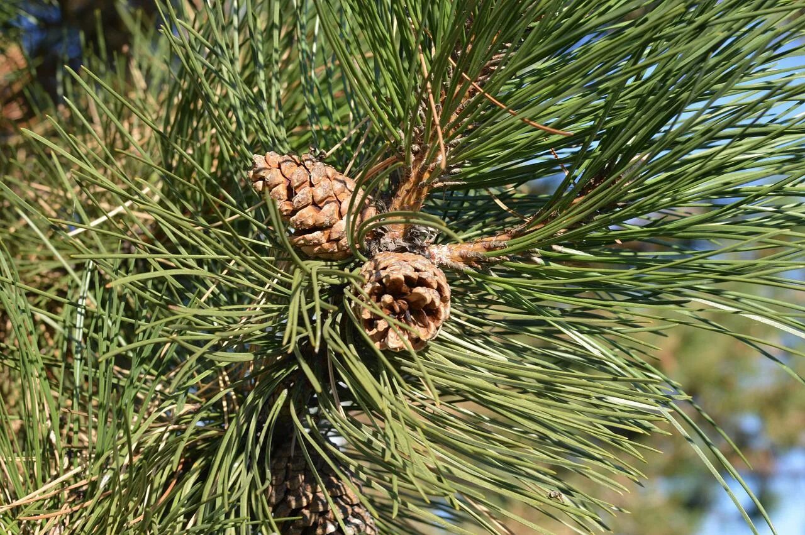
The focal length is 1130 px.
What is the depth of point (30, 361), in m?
0.532
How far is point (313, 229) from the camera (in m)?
0.515
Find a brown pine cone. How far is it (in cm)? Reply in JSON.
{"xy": [310, 202], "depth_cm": 51.3}
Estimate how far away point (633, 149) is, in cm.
48.9
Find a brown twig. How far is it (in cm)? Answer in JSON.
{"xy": [503, 239], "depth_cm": 52.5}
